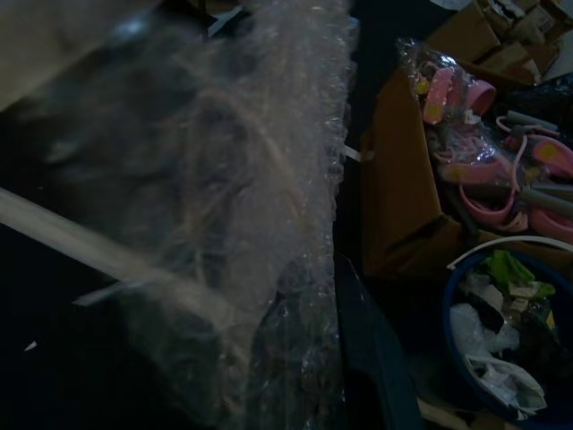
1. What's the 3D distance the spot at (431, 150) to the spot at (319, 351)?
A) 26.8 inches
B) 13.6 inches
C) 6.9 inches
A
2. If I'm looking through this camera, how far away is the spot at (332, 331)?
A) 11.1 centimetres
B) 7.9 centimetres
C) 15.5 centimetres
B
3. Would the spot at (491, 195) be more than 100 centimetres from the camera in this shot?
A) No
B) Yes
A
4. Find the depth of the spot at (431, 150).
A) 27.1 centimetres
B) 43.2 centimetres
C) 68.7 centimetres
C
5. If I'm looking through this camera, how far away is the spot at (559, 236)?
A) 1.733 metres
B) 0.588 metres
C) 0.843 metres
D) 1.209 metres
B
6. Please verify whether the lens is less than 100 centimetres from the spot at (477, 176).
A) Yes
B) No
A
